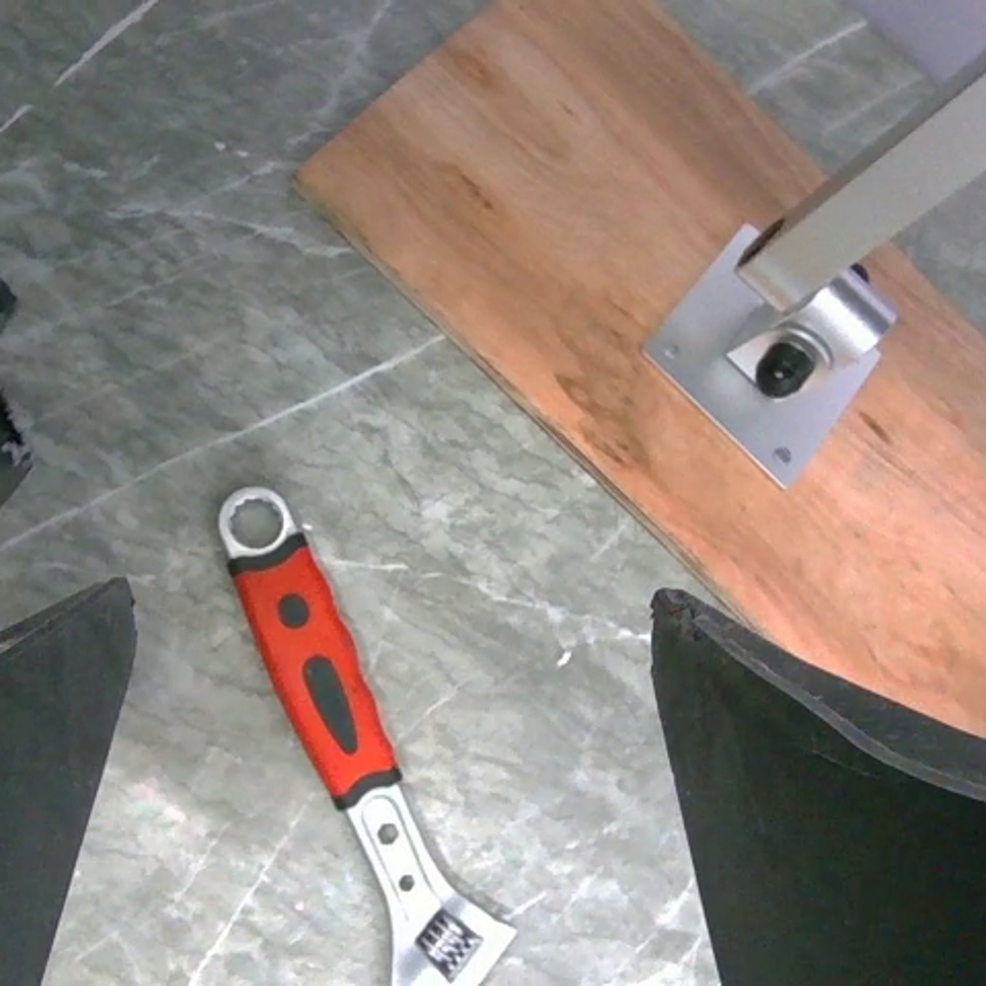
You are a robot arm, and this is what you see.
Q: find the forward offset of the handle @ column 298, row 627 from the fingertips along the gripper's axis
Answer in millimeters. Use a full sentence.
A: The along-axis distance from the fingertips to the handle @ column 298, row 627 works out to 107 mm.
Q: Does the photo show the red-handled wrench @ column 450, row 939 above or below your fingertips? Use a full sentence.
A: The red-handled wrench @ column 450, row 939 appears below the fingertips in the photo.
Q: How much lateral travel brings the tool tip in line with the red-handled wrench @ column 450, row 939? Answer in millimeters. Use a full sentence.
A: The lateral offset of the red-handled wrench @ column 450, row 939 from the gripper fingertips is 18 mm right.
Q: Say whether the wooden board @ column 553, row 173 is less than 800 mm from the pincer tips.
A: yes
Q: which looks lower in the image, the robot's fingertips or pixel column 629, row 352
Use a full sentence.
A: The robot's fingertips are lower in the image.
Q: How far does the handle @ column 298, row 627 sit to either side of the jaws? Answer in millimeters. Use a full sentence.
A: Taken left-right from the claw, the handle @ column 298, row 627 is located 44 mm left.
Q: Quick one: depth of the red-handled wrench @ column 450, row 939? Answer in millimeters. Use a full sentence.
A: Measured from the camera, the red-handled wrench @ column 450, row 939 is 355 mm away.
